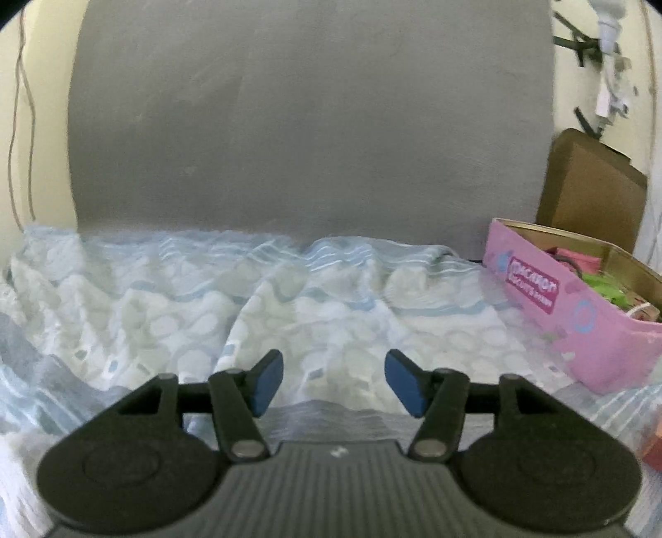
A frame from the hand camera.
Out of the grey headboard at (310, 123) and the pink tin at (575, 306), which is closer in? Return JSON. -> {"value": "pink tin"}
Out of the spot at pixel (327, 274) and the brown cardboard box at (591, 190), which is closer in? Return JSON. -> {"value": "spot at pixel (327, 274)"}
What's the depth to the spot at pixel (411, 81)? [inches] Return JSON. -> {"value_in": 13.4}
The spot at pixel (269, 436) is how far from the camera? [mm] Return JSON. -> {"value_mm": 142}
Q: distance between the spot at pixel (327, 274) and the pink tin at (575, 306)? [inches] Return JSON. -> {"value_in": 9.7}
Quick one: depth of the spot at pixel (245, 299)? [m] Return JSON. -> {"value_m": 0.248}
